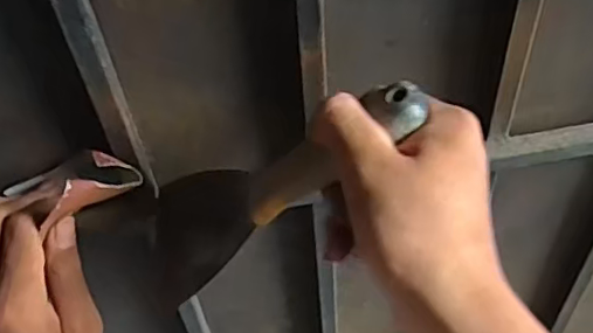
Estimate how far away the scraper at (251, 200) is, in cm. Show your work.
Endpoints: (159, 278), (418, 86)
Physical size ≈ 17.0 cm
Size in pixels = √((418 − 159)² + (278 − 86)²) = 322 px
Focal length ≈ 670 px
Distance from the camera = focal length × physical size ÷ size in pixels = 670 × 17.0 ÷ 322 = 35.4 cm
